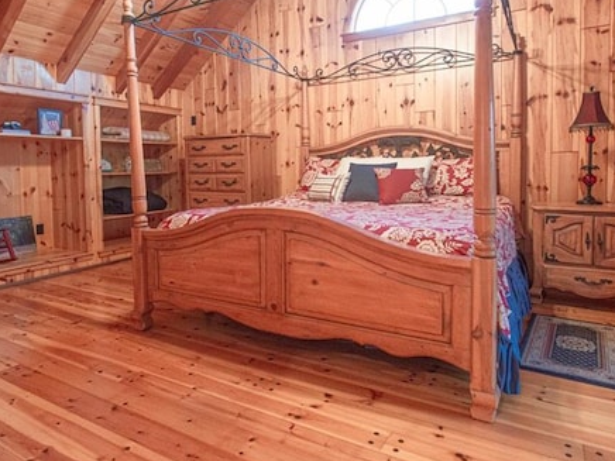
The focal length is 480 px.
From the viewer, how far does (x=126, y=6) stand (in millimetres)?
2615

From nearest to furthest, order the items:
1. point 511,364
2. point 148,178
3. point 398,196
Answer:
point 511,364 → point 398,196 → point 148,178

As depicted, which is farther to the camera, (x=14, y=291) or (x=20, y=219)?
(x=20, y=219)

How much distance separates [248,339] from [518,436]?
1474 millimetres

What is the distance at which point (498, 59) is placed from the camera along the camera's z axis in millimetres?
3608

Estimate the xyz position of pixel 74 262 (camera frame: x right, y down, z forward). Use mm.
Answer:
(-2187, 304, 4475)

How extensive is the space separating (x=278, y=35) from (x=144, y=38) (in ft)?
4.16

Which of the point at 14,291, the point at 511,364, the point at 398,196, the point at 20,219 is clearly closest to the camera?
the point at 511,364

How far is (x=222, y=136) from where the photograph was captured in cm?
444

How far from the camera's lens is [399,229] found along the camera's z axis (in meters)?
2.07

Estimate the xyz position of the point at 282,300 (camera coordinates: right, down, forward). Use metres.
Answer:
(-0.12, 0.35, 2.34)

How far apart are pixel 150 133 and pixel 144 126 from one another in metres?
0.37

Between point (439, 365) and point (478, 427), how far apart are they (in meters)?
0.54

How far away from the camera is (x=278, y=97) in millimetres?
4693

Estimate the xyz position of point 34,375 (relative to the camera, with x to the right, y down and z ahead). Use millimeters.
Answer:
(-1281, 682, 2239)

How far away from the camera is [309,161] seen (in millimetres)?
4272

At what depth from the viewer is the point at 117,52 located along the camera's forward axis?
180 inches

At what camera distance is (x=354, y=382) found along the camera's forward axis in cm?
213

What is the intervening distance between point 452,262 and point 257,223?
98 centimetres

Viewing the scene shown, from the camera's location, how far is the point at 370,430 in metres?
1.74

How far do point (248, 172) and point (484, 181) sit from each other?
9.49ft

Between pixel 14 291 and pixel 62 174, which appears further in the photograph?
pixel 62 174

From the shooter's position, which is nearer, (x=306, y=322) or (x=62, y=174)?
(x=306, y=322)
